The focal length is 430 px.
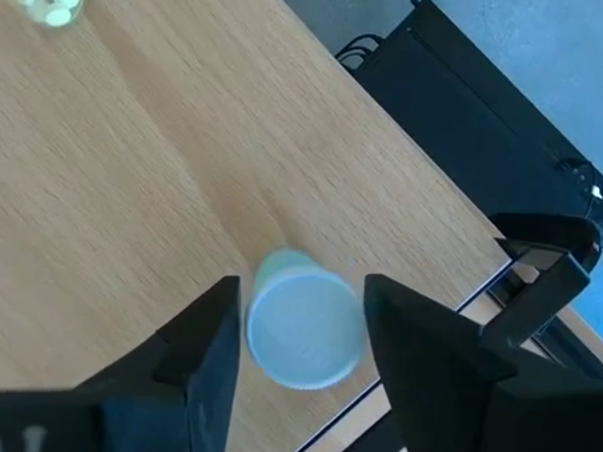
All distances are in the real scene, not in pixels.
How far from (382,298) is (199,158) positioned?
0.081 meters

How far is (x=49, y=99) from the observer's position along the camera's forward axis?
0.444 ft

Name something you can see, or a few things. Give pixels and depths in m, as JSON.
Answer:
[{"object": "green bottle", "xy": [300, 330], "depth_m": 0.101}]

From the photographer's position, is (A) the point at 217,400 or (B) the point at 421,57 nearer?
(A) the point at 217,400

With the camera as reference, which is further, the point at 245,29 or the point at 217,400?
the point at 245,29

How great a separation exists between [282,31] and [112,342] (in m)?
0.121

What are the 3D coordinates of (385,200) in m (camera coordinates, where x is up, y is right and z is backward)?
(0.009, 0.028, -0.149)

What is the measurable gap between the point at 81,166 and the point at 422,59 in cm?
63.8

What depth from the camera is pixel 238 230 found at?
14.5 centimetres

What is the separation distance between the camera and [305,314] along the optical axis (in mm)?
101

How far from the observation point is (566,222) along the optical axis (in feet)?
0.986

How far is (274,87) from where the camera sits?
0.142 metres

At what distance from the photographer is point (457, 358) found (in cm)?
6.6

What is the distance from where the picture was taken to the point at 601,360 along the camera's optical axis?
0.304 meters

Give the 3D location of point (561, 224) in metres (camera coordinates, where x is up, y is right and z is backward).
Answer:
(0.002, 0.174, -0.302)

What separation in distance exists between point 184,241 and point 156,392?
0.094 meters

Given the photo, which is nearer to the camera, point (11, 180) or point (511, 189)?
point (11, 180)

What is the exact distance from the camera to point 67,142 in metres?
0.137
